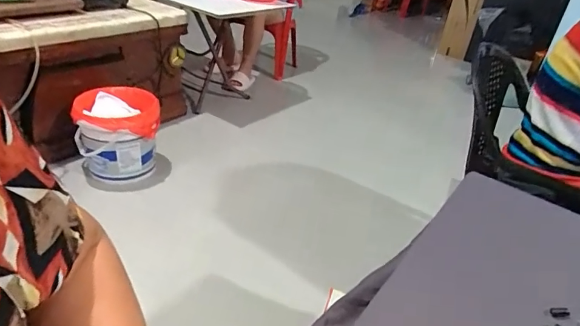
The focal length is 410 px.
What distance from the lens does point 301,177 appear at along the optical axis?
194.9 cm

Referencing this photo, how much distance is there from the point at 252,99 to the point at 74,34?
3.367ft

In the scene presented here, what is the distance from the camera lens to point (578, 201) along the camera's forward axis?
893 mm

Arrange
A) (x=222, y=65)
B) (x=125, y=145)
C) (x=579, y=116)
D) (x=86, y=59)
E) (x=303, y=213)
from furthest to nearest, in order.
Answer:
1. (x=222, y=65)
2. (x=303, y=213)
3. (x=86, y=59)
4. (x=125, y=145)
5. (x=579, y=116)

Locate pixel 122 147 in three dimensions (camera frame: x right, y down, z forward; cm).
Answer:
(-58.3, -5.4, 143.2)

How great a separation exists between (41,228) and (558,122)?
94.3 cm

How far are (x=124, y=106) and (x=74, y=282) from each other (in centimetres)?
133.1

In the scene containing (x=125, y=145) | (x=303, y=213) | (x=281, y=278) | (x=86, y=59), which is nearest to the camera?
(x=281, y=278)

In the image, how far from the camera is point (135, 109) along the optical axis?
1506 mm

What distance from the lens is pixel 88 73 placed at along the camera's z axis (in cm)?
172.5

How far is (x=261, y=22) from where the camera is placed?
2.418m

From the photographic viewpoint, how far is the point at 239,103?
2369mm

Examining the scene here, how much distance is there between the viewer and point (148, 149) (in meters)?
1.482

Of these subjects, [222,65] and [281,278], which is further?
[222,65]

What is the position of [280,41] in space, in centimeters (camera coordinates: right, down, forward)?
(-6.4, -82.6, 279.8)

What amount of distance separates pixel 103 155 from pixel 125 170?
0.308ft

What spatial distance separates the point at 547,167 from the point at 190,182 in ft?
5.140

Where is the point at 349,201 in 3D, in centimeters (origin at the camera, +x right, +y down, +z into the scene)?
(26.9, 17.4, 185.7)

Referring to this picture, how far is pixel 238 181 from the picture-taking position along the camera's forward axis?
2.083 meters

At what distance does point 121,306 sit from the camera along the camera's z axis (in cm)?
32.1

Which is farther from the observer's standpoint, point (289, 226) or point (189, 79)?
point (189, 79)

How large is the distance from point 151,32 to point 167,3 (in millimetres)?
273
